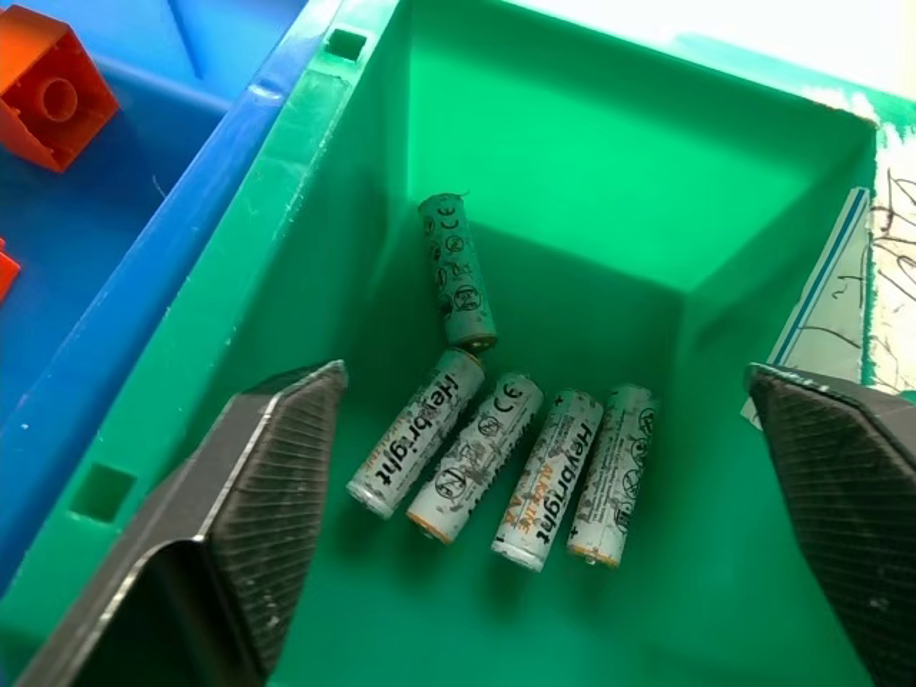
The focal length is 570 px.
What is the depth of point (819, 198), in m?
0.151
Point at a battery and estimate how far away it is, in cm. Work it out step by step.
Position in the image: (533, 518)
Edges: (515, 561), (584, 394)
Size in pixels = sqrt((584 - 515)^2 + (561 - 394)^2) = 181 px
True size: about 5.8 cm
Distance = focal length * true size / size in pixels = 570 * 5.8 / 181 = 18.3 cm
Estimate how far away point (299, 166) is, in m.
0.109
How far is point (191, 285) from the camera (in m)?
0.094
